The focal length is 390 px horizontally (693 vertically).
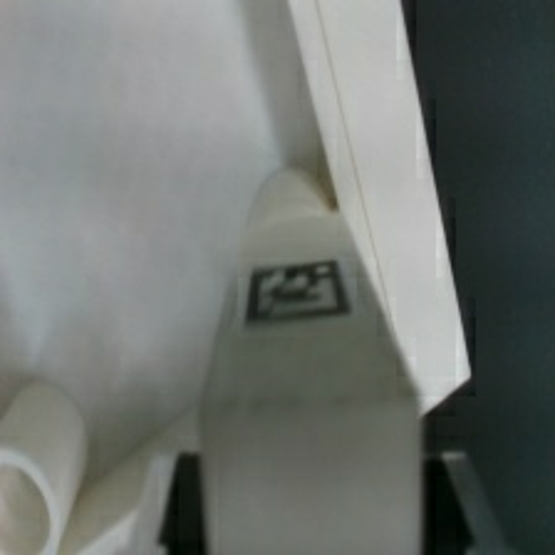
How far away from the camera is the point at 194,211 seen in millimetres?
147

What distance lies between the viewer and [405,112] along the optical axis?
0.380 ft

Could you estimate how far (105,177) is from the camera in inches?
5.65

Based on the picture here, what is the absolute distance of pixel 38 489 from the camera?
16.4 centimetres

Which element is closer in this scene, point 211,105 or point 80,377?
point 211,105

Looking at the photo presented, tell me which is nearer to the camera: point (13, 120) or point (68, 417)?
point (13, 120)

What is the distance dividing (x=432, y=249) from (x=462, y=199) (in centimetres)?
3.6

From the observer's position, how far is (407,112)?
0.116m

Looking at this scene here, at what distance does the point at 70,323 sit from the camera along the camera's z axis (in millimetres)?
156

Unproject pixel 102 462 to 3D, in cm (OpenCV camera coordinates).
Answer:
(-7.7, 4.6, 16.9)

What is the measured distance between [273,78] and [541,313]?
12.4 centimetres

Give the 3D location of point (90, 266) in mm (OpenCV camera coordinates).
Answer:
(-73, -1, 151)

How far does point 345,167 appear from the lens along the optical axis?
0.390 feet

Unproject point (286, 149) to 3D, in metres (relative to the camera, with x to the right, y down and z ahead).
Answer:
(0.002, -0.025, 0.143)

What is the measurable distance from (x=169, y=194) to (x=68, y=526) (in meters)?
0.089

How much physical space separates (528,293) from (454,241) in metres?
0.036

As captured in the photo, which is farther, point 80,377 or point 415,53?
point 80,377

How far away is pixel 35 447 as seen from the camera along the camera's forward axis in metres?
0.143

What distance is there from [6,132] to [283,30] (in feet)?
0.330

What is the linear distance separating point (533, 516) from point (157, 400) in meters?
0.179

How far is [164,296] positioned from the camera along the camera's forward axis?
15.4 cm
